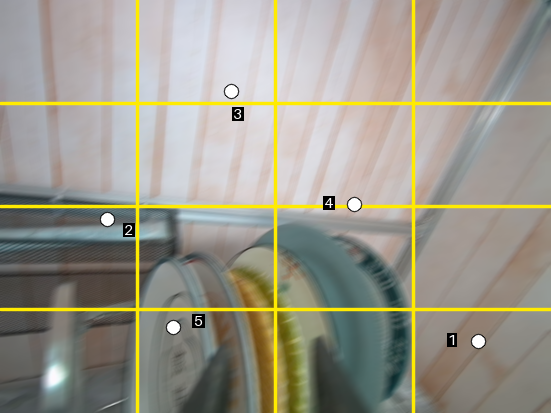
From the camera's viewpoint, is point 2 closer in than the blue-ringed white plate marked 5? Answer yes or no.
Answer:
no
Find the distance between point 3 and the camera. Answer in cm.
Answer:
43.2cm
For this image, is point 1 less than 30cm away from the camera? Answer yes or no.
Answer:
no
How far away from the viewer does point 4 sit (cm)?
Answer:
66.0cm
